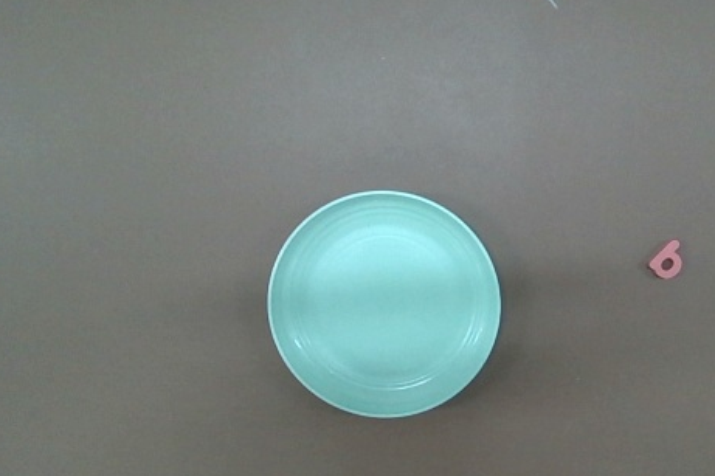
The green plate at (383, 289) is roughly 8 inches across.
From where the picture was taken, the green plate at (383, 289) is about 21 inches away.
